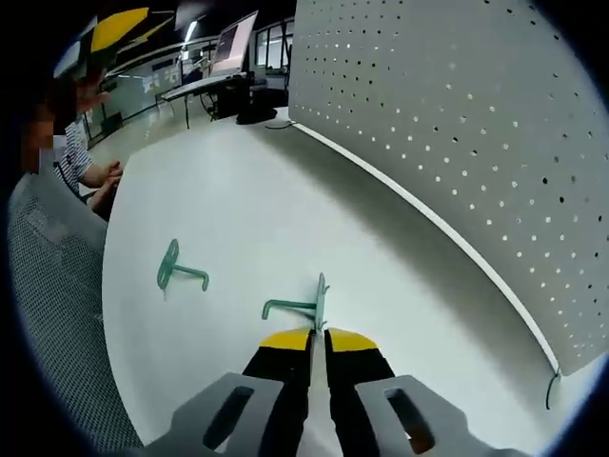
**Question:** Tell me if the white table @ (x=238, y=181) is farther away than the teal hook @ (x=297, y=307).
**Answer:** Yep.

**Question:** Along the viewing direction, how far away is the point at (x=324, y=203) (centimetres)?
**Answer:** 21.8cm.

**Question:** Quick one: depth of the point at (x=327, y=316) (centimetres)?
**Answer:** Around 13.4cm.

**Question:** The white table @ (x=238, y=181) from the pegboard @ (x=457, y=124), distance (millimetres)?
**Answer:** Looks like 259mm.

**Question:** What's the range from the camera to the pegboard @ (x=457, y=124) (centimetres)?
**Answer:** Maybe 13.9cm.

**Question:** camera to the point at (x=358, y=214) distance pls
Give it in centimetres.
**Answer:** I'd say 20.9cm.

